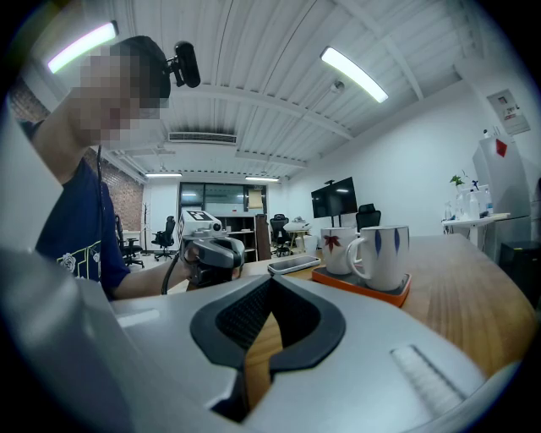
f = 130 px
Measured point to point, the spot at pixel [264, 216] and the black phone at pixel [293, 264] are 1.80 metres apart.
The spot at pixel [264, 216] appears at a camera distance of 2.13 metres.
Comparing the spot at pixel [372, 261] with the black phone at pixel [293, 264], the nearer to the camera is the spot at pixel [372, 261].
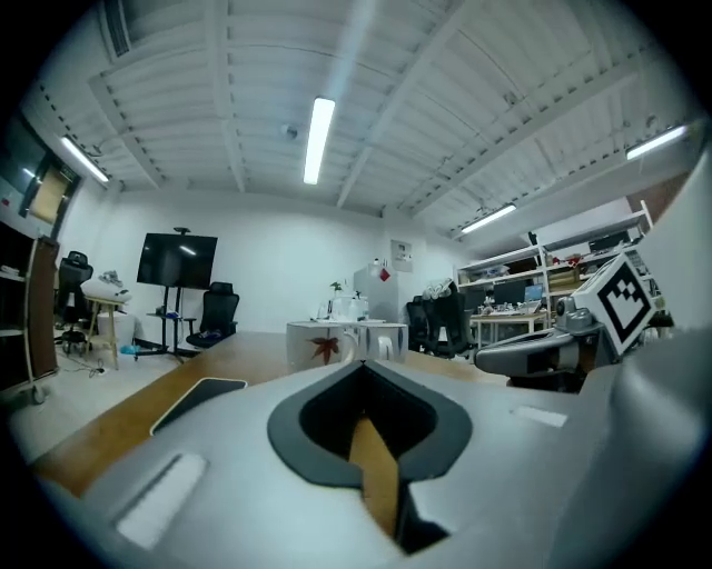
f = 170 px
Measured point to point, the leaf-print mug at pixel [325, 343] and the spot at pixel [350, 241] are 2.92 metres apart.
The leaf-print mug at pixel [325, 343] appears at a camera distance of 0.18 metres.
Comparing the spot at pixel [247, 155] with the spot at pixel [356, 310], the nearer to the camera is the spot at pixel [356, 310].
